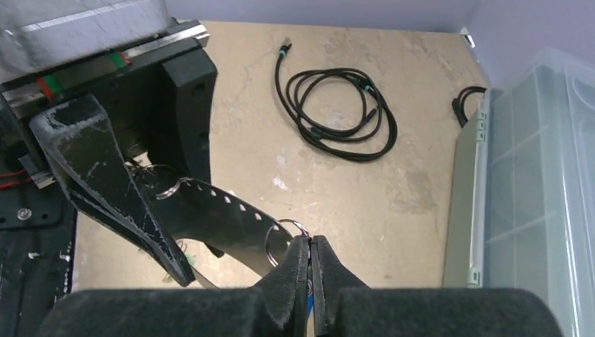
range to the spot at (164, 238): 187 mm
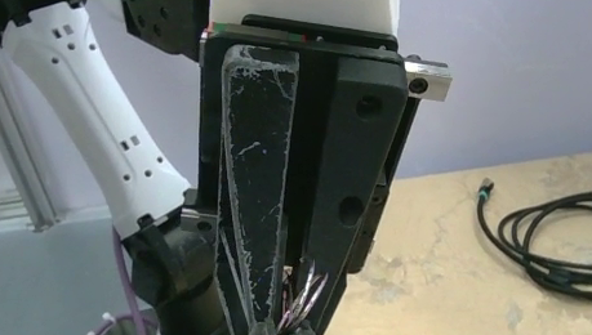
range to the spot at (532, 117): 772 mm
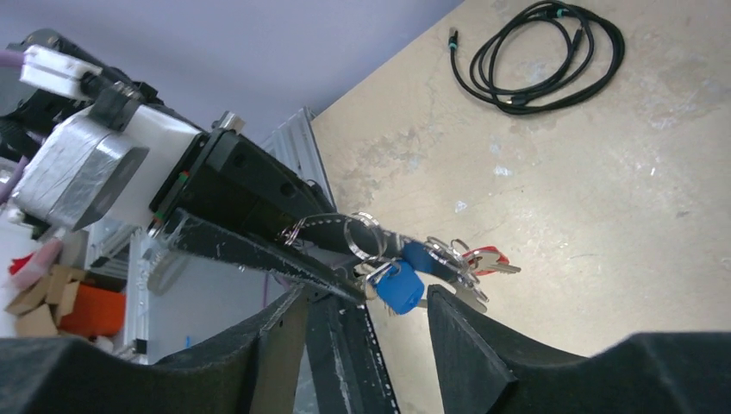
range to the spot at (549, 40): 519 mm
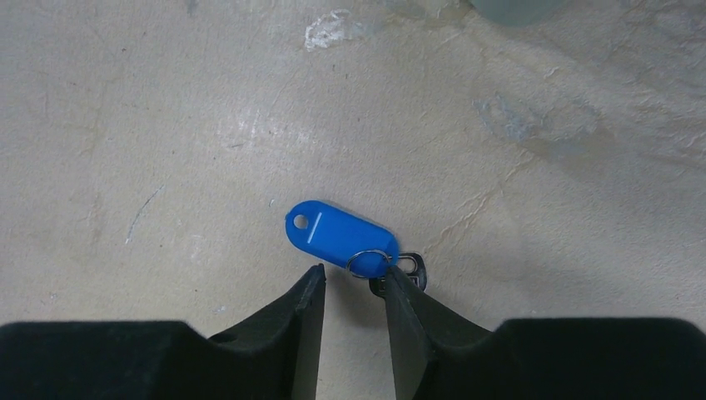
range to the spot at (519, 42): 139 mm
